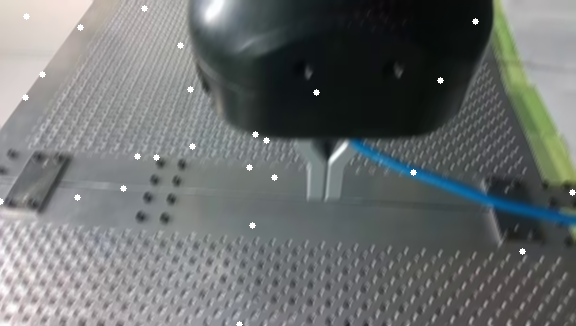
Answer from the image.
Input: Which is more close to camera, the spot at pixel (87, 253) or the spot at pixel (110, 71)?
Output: The spot at pixel (87, 253)
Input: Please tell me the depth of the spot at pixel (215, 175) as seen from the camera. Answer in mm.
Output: About 566 millimetres
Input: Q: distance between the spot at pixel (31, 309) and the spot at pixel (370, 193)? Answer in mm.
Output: About 416 millimetres
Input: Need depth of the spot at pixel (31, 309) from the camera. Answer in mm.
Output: About 445 millimetres
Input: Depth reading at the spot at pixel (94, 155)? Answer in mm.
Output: About 586 millimetres
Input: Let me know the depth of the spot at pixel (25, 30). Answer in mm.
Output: About 1686 millimetres
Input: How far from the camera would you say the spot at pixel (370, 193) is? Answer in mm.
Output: About 550 millimetres
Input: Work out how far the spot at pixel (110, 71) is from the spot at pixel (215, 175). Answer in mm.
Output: About 309 millimetres
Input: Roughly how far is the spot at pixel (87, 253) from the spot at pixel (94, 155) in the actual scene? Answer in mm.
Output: About 159 millimetres
